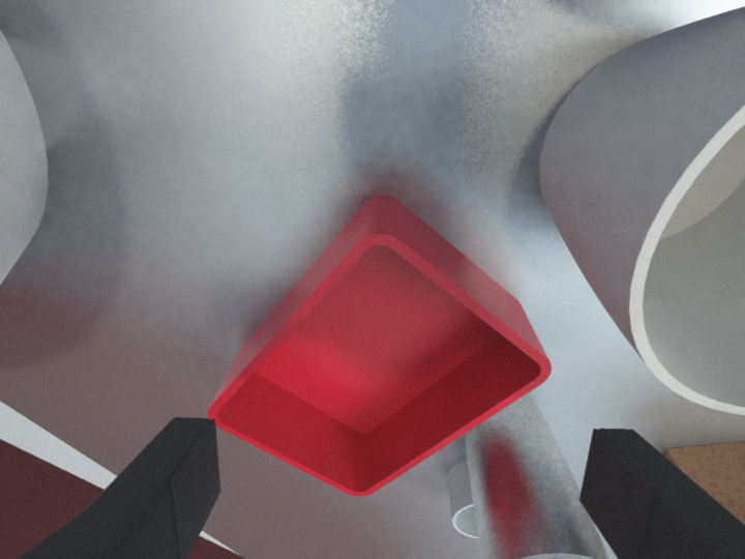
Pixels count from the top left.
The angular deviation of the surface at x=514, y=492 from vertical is 1 degree.
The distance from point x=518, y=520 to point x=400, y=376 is 2.9 inches.
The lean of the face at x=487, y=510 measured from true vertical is 1 degree.
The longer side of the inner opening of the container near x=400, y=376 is 4.3 inches.
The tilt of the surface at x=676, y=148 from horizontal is 89 degrees.
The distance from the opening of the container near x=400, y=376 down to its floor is 1.3 inches.
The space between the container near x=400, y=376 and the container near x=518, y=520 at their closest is 0.9 inches.
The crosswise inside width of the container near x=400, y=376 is 3.2 inches.
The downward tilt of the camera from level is 59 degrees.
